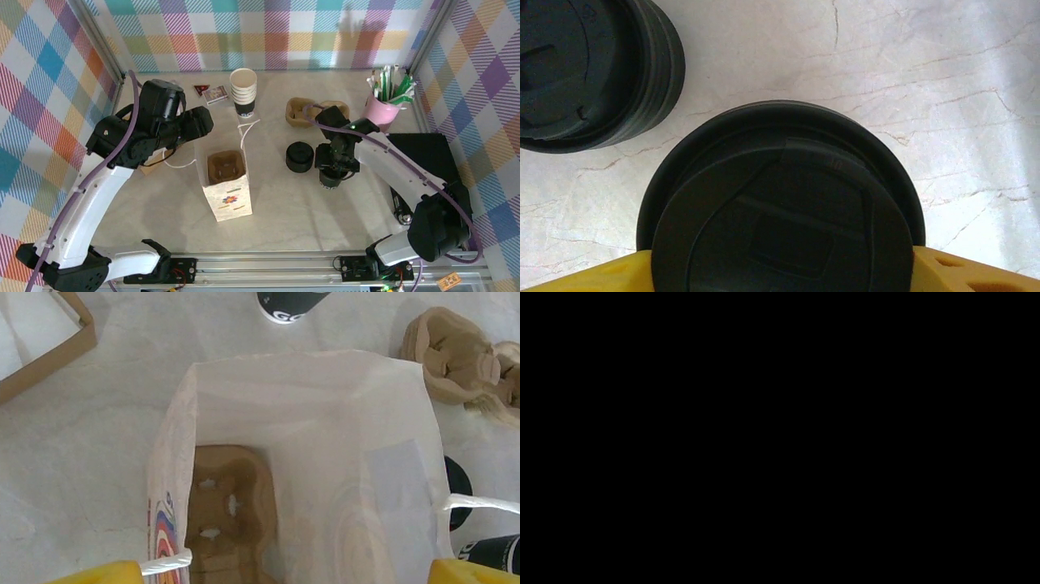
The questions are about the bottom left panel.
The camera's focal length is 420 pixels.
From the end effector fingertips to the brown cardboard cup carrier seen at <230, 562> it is 29.5 cm.
